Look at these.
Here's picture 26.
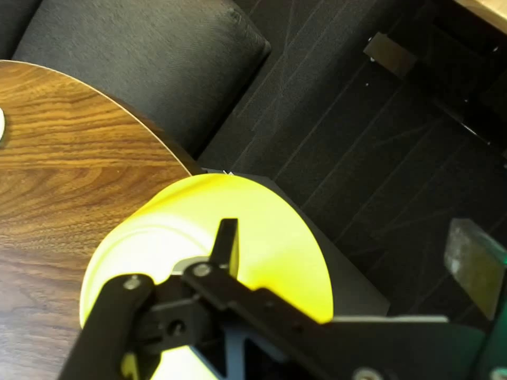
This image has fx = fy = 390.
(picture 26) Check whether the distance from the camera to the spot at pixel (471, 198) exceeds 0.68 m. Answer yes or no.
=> yes
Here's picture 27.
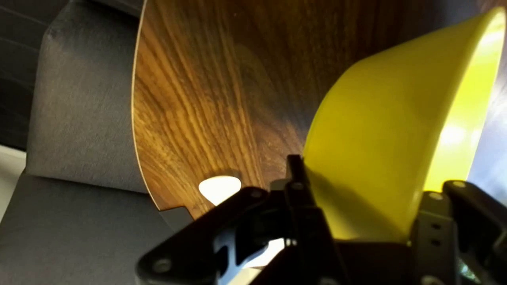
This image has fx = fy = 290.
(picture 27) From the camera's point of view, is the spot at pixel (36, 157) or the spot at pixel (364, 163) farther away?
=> the spot at pixel (36, 157)
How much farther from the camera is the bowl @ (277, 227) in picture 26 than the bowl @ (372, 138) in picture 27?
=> 0.12 m
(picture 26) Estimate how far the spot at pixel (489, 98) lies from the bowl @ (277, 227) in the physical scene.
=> 1.12 m
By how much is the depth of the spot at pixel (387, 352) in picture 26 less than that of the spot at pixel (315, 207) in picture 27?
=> 0.02 m
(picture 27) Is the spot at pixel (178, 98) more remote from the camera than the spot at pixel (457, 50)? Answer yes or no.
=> yes
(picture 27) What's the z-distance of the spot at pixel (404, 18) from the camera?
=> 0.18 m
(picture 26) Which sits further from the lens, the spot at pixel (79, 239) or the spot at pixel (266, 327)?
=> the spot at pixel (79, 239)
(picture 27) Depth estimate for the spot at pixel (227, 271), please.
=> 0.10 m
